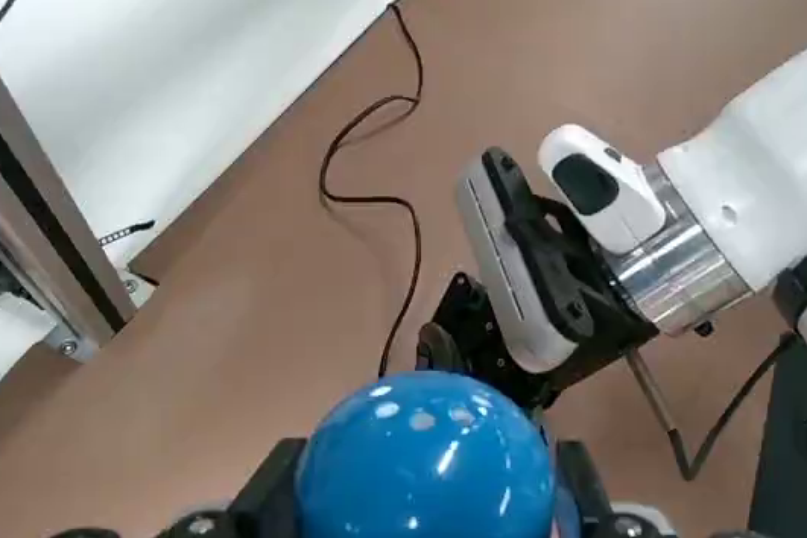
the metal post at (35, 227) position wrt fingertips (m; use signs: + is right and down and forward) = [-0.229, -0.053, 0.166]
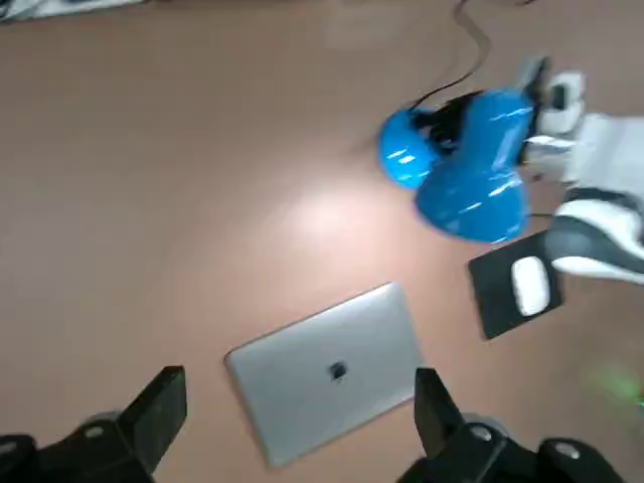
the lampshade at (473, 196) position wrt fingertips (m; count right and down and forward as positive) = [0.137, -0.071, 0.201]
